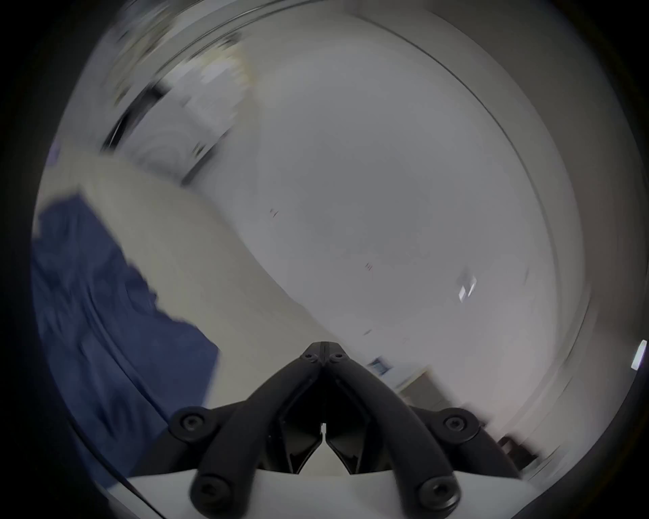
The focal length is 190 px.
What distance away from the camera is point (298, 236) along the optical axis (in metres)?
1.126

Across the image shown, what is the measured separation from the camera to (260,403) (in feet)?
0.176

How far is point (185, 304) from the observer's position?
13.02 inches

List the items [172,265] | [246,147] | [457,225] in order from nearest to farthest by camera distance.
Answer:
[172,265] < [246,147] < [457,225]

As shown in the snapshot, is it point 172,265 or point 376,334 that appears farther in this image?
point 376,334

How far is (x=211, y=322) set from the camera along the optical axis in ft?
1.233

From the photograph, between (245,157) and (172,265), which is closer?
(172,265)

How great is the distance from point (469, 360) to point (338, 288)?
1.601 metres

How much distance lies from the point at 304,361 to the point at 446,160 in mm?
1633

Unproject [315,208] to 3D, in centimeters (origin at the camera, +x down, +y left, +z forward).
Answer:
(-30.8, 5.4, 111.7)

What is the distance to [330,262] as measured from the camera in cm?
116.0

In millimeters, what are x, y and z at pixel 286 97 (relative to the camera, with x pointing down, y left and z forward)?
(-1146, 273, 1012)

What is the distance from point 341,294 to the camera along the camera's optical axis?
1.189 metres

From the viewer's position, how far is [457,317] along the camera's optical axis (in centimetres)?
130.6

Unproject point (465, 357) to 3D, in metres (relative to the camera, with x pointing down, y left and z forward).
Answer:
(0.945, -1.363, 1.379)

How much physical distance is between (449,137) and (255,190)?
154.7 centimetres

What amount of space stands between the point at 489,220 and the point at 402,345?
51.19 inches

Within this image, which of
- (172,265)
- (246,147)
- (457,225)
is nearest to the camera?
(172,265)

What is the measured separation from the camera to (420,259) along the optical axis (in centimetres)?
121.1

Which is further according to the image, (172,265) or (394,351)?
(394,351)

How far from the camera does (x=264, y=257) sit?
1.122 m

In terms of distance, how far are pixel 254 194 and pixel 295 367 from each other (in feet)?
3.841

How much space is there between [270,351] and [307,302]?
0.653 m
